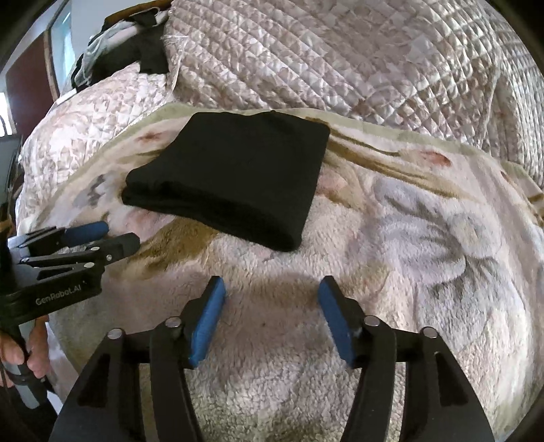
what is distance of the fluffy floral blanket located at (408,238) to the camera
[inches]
5.4 in

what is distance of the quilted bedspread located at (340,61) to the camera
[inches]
12.1 in

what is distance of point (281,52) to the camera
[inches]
13.1 in

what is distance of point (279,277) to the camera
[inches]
5.0 in

